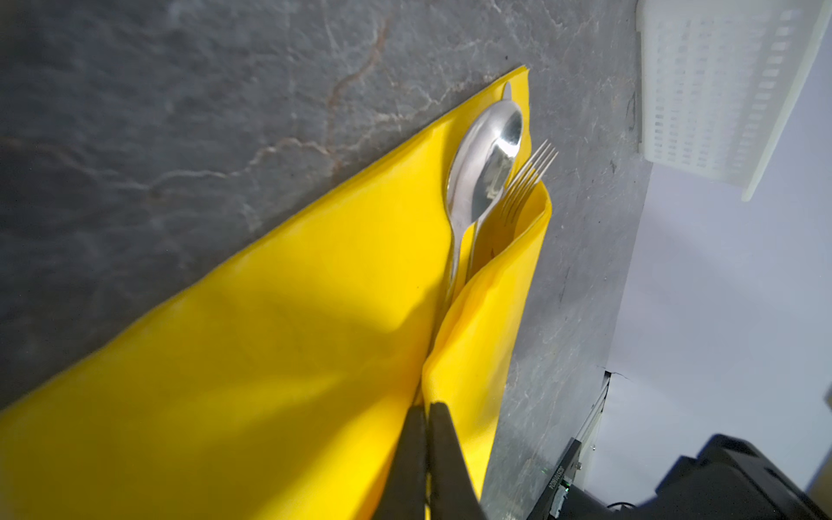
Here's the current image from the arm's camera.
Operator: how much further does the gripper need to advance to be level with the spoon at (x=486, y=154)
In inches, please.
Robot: 1.7 inches from the fingertips.
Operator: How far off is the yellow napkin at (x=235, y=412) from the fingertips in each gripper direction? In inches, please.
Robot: Looks like 1.7 inches left, 1.0 inches up and 0.6 inches back.
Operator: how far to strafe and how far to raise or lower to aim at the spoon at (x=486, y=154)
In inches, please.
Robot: 1.0 inches right and 2.8 inches up.
